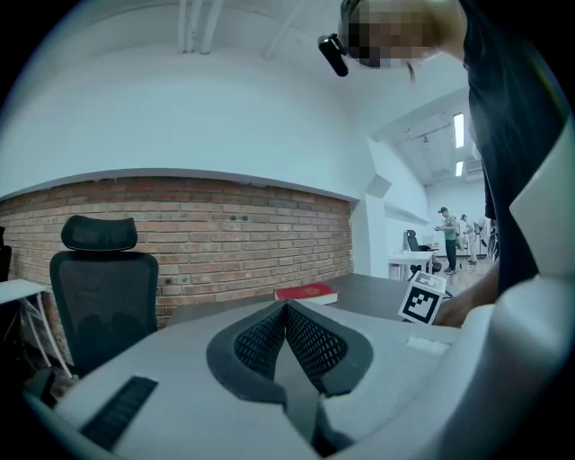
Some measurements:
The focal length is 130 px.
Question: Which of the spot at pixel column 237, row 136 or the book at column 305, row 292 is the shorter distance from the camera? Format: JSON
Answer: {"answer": "book at column 305, row 292"}

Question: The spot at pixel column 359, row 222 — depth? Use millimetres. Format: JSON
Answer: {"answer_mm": 1280}

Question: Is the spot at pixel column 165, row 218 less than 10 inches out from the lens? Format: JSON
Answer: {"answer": false}

